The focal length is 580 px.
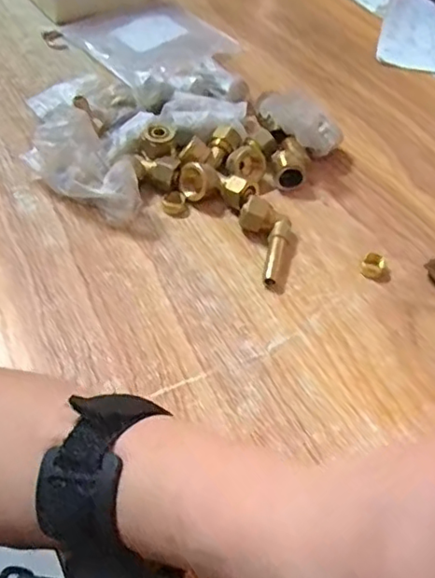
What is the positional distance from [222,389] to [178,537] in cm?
14.2

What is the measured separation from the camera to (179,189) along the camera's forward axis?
41.8 cm

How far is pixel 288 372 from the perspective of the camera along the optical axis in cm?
34.0

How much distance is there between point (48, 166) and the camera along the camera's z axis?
0.41 metres

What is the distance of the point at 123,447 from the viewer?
21.4 centimetres

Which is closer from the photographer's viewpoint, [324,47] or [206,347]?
[206,347]

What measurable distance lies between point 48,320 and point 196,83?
252 millimetres

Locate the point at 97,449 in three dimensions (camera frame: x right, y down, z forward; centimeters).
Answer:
(-4.3, 5.8, 21.3)

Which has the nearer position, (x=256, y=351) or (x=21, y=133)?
(x=256, y=351)

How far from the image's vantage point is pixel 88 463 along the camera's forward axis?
0.21 meters

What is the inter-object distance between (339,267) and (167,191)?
135 millimetres

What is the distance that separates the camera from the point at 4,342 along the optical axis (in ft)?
1.10

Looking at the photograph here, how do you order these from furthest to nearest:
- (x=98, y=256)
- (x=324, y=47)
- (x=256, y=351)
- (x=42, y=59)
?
1. (x=324, y=47)
2. (x=42, y=59)
3. (x=98, y=256)
4. (x=256, y=351)

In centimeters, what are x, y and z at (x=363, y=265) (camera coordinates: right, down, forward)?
(10.0, -1.7, 39.8)

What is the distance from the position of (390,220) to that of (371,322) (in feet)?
0.34

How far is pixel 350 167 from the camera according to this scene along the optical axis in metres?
0.47

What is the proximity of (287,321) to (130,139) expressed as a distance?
188mm

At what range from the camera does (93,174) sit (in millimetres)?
400

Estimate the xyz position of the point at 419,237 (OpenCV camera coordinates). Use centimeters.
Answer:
(14.8, -3.8, 42.5)

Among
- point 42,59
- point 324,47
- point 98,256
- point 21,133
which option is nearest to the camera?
point 98,256

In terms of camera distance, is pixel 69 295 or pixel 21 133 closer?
pixel 69 295

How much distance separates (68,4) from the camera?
1.865 ft

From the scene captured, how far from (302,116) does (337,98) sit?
12.1 cm
